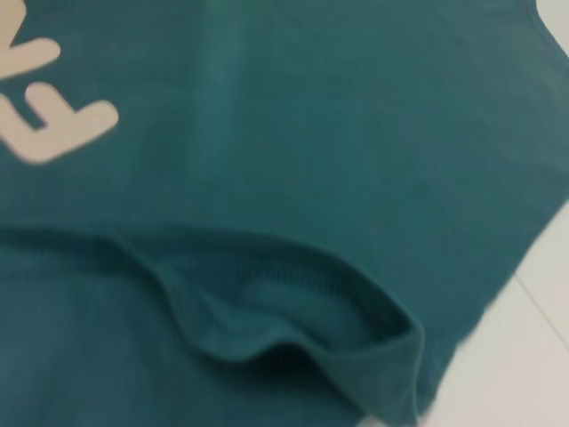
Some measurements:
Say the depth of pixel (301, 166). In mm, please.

around 281 mm

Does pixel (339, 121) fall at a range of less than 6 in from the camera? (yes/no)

no

